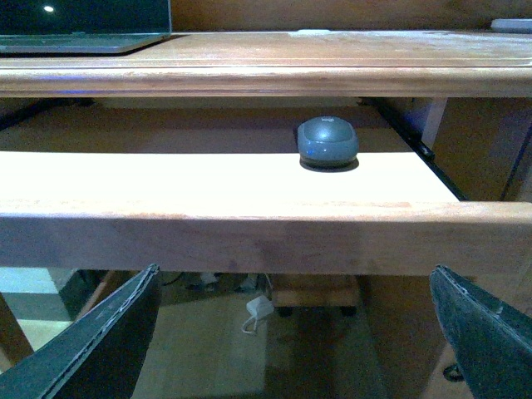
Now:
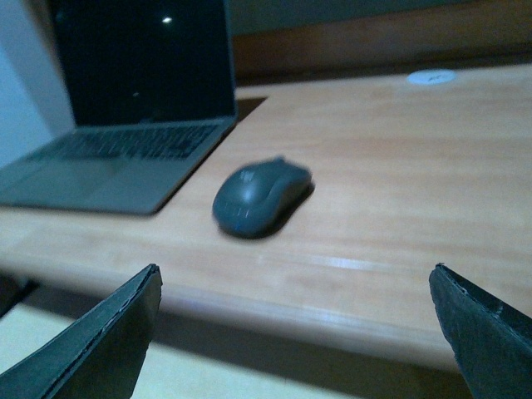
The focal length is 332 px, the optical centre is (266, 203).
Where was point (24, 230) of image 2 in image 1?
out of view
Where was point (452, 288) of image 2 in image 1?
on the gripper
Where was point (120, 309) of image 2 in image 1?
on the gripper
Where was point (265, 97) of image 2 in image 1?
[186, 36]
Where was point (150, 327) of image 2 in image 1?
on the gripper
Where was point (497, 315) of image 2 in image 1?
on the gripper
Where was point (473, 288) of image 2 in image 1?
on the gripper
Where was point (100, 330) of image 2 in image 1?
on the gripper
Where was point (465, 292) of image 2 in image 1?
on the gripper
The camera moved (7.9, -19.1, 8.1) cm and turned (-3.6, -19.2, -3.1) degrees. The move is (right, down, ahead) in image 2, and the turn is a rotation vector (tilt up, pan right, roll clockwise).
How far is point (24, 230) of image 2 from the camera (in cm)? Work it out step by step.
In image 1: out of view, so can't triangulate
Estimated depth ≈ 31.7 cm
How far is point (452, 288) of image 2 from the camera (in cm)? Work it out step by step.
In image 1: it moves with the camera, so can't triangulate
Estimated depth ≈ 8.9 cm
